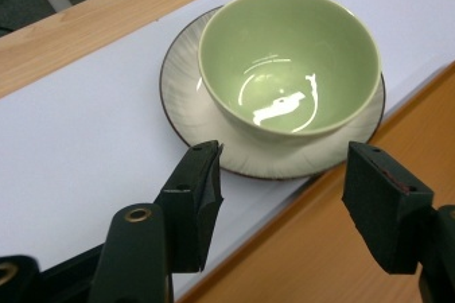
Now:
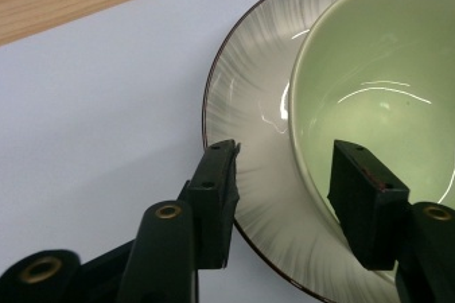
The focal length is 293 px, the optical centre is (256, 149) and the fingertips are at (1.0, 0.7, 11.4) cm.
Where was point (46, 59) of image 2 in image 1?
[50, 91]
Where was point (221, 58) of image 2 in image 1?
[166, 65]
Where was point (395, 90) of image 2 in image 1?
[271, 61]
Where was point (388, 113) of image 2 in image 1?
[278, 76]
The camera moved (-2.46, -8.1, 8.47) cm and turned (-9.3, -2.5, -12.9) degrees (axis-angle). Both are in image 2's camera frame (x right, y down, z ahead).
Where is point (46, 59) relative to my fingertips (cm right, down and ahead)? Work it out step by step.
Same point in image 1: (50, 91)
Lens distortion: small
Without the rotation = (50, 91) rotated by (9.3, 2.5, 12.9) degrees = (81, -3)
Disparity in y = -3 - 59 = -62 px
Pixels from centre = -3 - 149 = -152 px
Depth = (focal length · move down - pixels from centre · move ahead) / disparity = (293 · (-8.1) - (-152) · 8.47) / (-62) = (-2373.3 - (-1287.44)) / (-62) = -1085.86 / (-62) = 17.5 cm
Right of the camera = (x - centre x) · depth / focal length = (46 - 256) · 17.5 / 293 = -12.5 cm
Down from the camera = (y - centre y) · depth / focal length = (59 - 149) · 17.5 / 293 = -5.4 cm
From the fingertips = (right, down, depth) - fingertips = (-12.5, -5.4, 17.5) - (1.0, 0.7, 11.4) = (-13.5, -6.1, 6.1) cm
Would closing now pinch that exact spot? no
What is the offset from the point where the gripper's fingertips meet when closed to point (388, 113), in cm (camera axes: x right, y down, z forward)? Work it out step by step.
Same point in image 1: (278, 76)
Lens distortion: small
Without the rotation = (278, 76) rotated by (9.3, 2.5, 12.9) degrees = (315, 32)
Disparity in y = 32 - 113 = -81 px
Pixels from centre = 32 - 149 = -117 px
Depth = (focal length · move down - pixels from centre · move ahead) / disparity = (293 · (-8.1) - (-117) · 8.47) / (-81) = (-2373.3 - (-990.99)) / (-81) = -1382.31 / (-81) = 17.1 cm
Right of the camera = (x - centre x) · depth / focal length = (388 - 256) · 17.1 / 293 = 7.7 cm
Down from the camera = (y - centre y) · depth / focal length = (113 - 149) · 17.1 / 293 = -2.1 cm
From the fingertips = (right, down, depth) - fingertips = (7.7, -2.1, 17.1) - (1.0, 0.7, 11.4) = (6.7, -2.8, 5.7) cm
Would closing now pinch that exact spot? no
